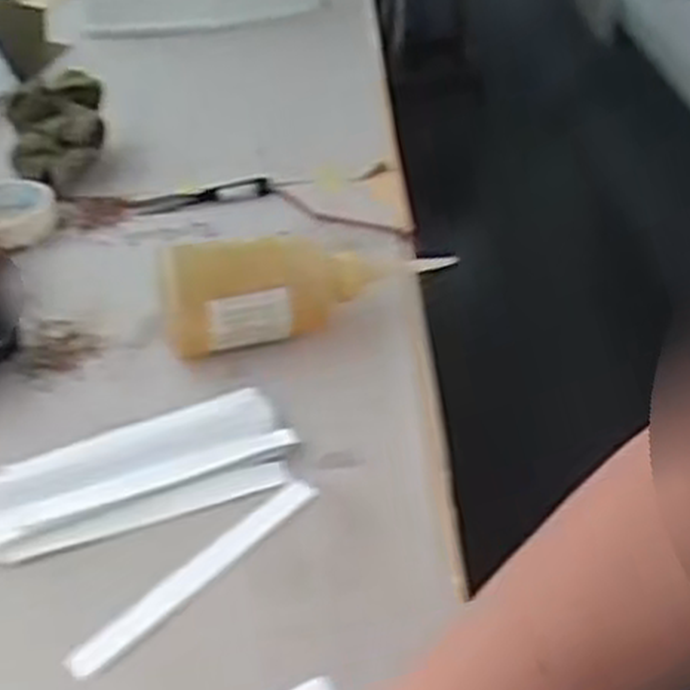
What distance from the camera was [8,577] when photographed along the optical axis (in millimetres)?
487

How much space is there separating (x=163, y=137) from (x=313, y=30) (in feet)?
0.712

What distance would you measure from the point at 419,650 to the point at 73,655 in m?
0.145

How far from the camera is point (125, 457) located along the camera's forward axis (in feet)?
1.761

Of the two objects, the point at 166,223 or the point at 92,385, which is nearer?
the point at 92,385

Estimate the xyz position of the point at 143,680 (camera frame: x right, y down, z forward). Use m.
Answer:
(-0.082, 0.136, 0.434)

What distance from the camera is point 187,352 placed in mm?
608

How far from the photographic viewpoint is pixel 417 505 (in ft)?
1.701

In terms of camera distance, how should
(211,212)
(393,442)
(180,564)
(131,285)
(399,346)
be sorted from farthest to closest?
1. (211,212)
2. (131,285)
3. (399,346)
4. (393,442)
5. (180,564)

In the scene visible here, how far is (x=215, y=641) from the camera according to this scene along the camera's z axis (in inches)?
17.72

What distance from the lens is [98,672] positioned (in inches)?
17.33

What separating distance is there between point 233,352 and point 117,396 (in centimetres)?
7.0

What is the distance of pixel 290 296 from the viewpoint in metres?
0.607

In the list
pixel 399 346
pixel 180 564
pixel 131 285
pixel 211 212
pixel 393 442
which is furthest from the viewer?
pixel 211 212

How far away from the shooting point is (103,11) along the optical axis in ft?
3.581

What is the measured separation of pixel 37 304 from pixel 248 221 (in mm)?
170

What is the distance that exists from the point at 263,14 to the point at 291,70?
0.463 feet

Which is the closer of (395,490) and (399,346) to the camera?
(395,490)

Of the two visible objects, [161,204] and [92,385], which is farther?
[161,204]

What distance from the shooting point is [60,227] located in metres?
0.749

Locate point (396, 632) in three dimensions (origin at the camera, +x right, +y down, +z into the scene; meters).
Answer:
(0.022, 0.121, 0.454)

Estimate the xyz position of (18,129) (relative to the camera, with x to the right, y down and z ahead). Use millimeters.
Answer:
(-258, -170, 817)

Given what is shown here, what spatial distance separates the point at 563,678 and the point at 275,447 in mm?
219
